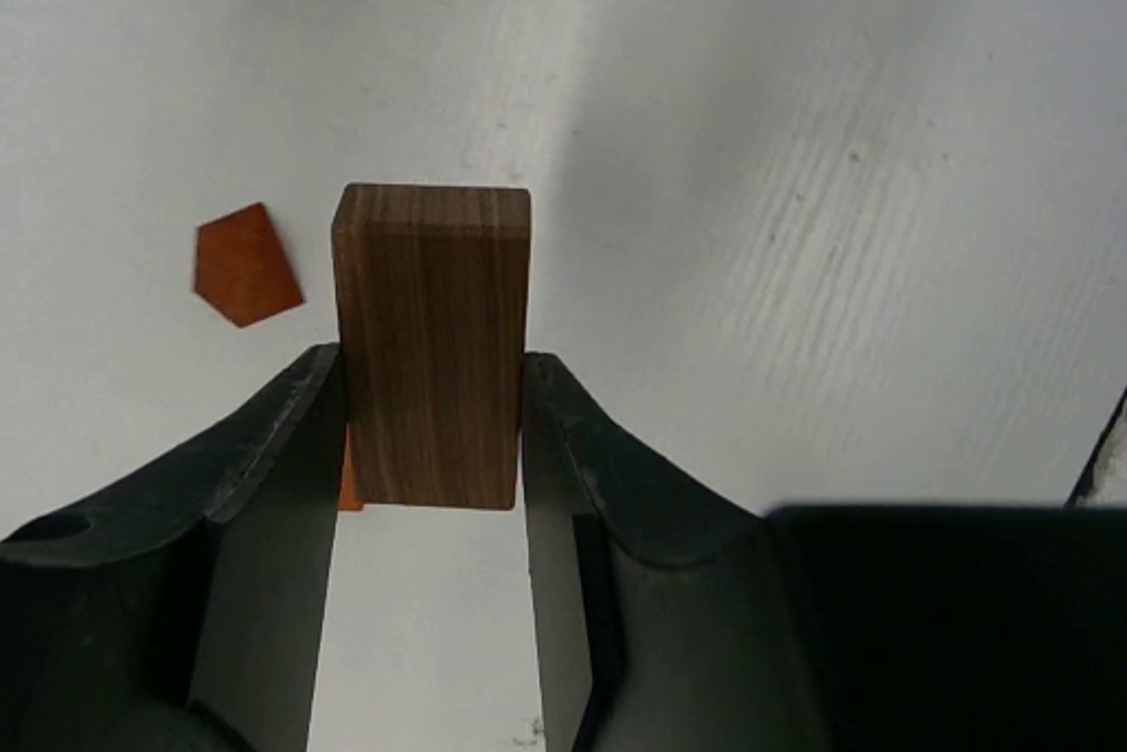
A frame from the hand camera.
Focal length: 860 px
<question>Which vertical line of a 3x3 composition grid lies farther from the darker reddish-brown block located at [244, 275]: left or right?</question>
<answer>Right</answer>
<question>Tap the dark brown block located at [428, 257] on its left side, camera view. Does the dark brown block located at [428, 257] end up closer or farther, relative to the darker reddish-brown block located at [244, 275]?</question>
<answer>Farther</answer>
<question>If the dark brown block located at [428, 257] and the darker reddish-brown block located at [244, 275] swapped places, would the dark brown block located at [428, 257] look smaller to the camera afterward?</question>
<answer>Yes</answer>
